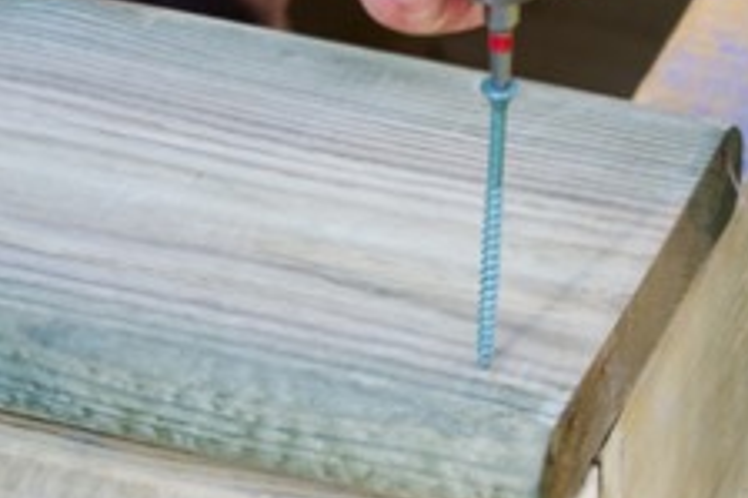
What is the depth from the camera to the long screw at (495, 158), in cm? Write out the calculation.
Edges: (504, 0), (481, 367)
True size across the view ≈ 6.8 cm
Size in the image = √((504 - 481)² + (367 - 0)²) = 368 px
Focal length ≈ 6000 px
Distance = focal length · true size / size in the image = 6000 · 6.8 / 368 = 110.9 cm
